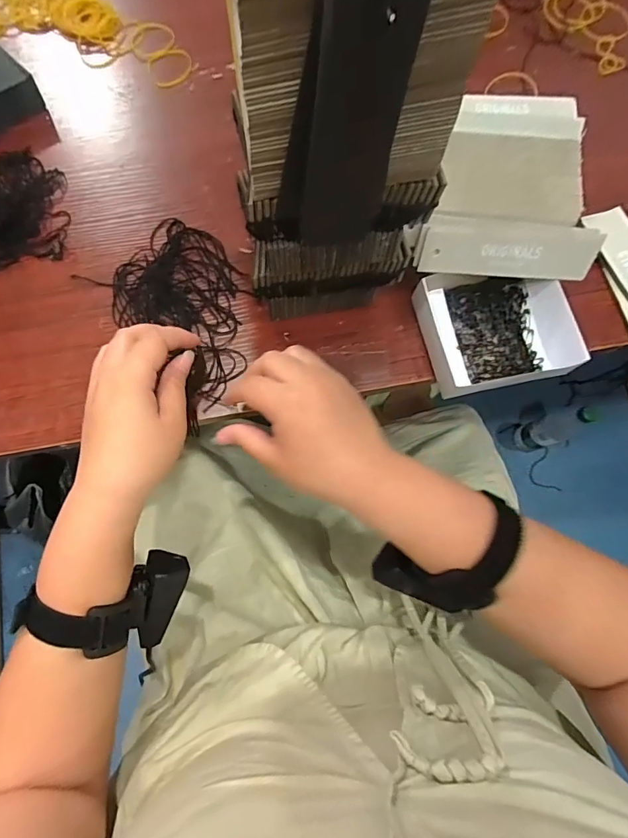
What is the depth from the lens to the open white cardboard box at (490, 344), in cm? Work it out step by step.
Edge pixels: (421, 336), (583, 337)
Actual size across the view: about 13.1 cm
Size in the image = sqrt((583 - 421)^2 + (337 - 336)^2) = 162 px
Focal length: about 450 px
Distance from the camera = focal length * actual size / size in the image = 450 * 13.1 / 162 = 36.4 cm
